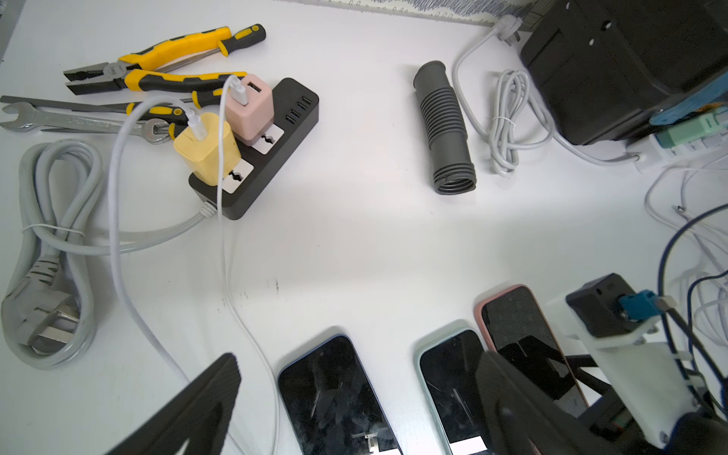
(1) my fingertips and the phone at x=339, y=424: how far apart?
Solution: The Euclidean distance from the gripper fingertips to the phone at x=339, y=424 is 164 mm.
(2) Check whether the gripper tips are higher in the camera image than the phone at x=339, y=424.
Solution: Yes.
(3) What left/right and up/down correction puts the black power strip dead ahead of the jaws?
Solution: To face the black power strip head-on, the hand should translate 72 mm left and 73 mm up.
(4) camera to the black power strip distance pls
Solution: Seen from the camera, the black power strip lies at a depth of 284 mm.
